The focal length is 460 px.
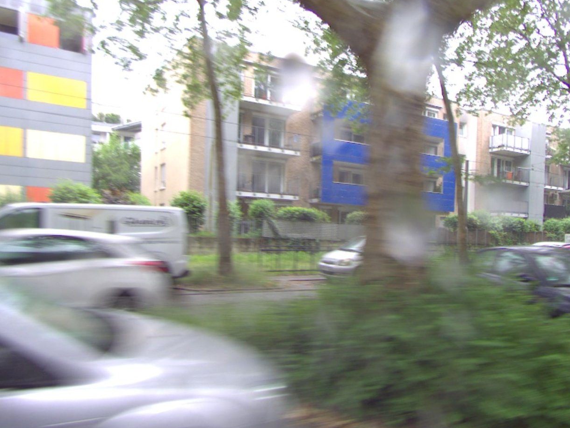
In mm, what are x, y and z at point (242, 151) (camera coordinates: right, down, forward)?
(-2575, -3581, 28004)

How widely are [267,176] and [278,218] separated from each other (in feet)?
31.1

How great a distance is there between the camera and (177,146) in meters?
29.8

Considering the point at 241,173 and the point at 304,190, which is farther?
the point at 304,190

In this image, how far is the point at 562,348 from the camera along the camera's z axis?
380 centimetres

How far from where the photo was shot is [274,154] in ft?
95.7

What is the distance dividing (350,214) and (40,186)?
1789 centimetres

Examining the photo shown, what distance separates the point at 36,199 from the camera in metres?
23.6

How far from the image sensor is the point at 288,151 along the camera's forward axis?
103ft

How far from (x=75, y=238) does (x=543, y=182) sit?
158 ft

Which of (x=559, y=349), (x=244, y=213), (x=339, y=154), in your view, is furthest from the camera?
(x=339, y=154)

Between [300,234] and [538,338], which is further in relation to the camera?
[300,234]

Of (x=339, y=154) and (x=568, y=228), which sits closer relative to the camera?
(x=339, y=154)

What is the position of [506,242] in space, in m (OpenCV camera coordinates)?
(17.00, 2.10, 35.23)

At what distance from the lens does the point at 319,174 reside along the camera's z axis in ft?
101

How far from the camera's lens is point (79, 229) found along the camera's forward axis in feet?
31.9

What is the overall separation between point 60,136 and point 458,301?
24488 millimetres

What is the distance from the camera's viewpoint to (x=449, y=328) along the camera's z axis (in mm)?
4069

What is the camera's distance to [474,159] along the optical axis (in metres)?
41.5

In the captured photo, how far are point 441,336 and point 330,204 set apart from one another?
89.6 feet

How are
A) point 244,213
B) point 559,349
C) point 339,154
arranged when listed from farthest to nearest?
point 339,154
point 244,213
point 559,349

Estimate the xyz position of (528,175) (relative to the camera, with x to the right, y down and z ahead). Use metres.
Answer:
(22.27, -3.39, 42.27)

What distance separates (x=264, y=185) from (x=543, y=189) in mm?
31376
